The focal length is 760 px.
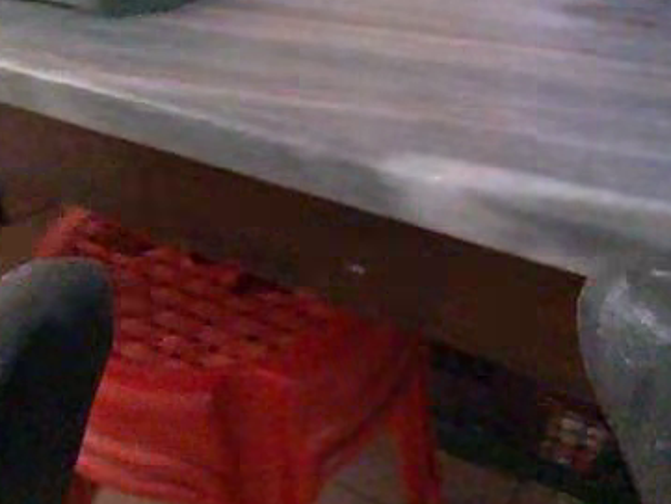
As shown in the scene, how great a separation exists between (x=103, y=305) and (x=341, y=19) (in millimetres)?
194

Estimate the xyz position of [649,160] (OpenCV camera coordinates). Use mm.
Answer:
(76, -22, 186)

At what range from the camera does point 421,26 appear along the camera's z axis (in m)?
0.255

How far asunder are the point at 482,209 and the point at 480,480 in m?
0.774

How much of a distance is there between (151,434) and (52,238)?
0.165 meters

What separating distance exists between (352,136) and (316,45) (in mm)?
58

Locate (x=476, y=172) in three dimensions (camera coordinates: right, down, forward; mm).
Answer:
(34, -19, 187)

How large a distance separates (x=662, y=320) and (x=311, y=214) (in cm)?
14.7

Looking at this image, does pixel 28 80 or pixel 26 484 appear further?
pixel 28 80

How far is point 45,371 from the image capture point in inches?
2.99

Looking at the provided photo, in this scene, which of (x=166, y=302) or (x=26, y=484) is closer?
(x=26, y=484)

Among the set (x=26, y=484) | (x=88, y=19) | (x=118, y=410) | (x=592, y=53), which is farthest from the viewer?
(x=118, y=410)

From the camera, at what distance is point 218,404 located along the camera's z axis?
0.463 metres

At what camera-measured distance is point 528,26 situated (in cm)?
24.9

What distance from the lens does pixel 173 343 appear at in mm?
474

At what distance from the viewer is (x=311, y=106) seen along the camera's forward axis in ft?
0.712

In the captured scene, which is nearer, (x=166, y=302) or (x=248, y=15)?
(x=248, y=15)

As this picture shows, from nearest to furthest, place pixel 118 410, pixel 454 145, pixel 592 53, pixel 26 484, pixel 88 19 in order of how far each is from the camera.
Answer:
1. pixel 26 484
2. pixel 454 145
3. pixel 592 53
4. pixel 88 19
5. pixel 118 410

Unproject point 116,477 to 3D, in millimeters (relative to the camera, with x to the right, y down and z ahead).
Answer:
(-152, 156, 516)

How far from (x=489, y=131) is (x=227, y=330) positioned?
30.3 cm

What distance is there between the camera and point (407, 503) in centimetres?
86.2

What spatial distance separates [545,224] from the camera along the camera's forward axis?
176 millimetres

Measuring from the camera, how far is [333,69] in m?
0.234
